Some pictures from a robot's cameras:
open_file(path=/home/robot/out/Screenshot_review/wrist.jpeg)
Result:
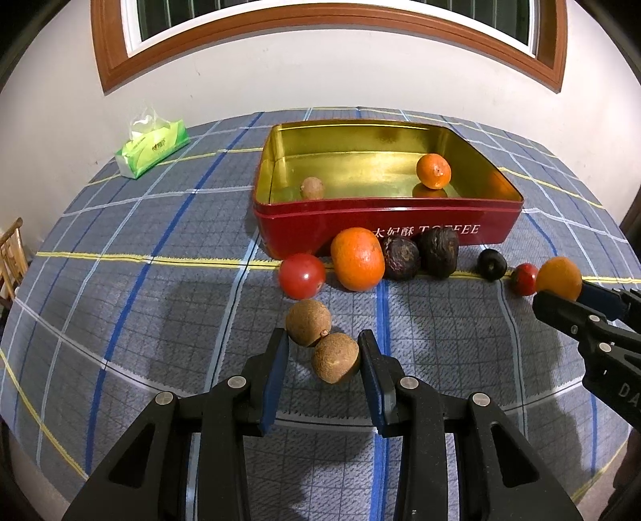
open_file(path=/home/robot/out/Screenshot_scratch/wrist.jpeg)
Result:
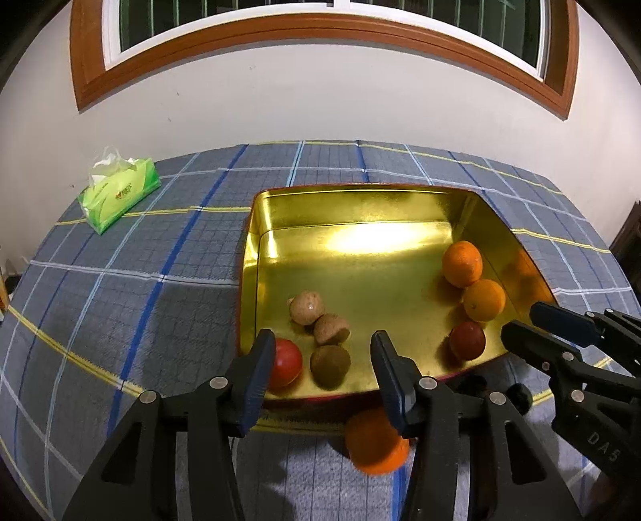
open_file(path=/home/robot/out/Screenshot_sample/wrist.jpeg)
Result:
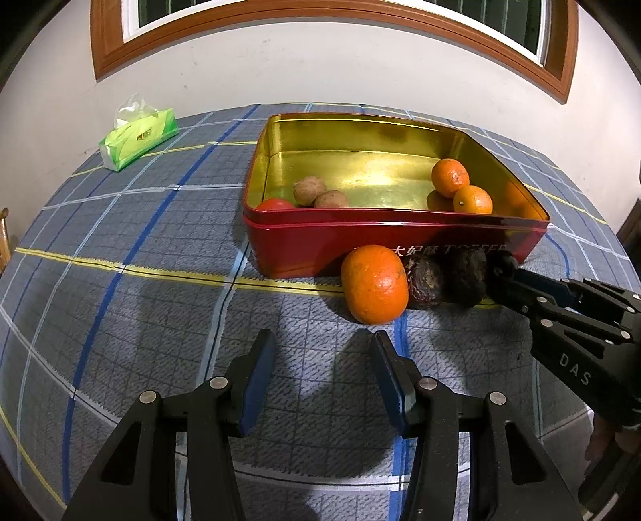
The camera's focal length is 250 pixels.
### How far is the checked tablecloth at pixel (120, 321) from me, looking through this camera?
around 126 mm

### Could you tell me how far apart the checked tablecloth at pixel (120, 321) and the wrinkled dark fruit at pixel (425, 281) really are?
around 199 mm

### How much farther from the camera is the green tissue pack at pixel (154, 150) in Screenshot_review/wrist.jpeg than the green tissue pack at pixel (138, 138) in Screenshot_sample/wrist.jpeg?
54 mm

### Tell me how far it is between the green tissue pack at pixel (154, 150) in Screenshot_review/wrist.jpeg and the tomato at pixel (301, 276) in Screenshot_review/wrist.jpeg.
around 395 mm

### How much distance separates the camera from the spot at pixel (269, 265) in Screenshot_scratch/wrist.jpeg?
around 215 mm

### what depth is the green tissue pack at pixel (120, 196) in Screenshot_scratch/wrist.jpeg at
around 258 mm

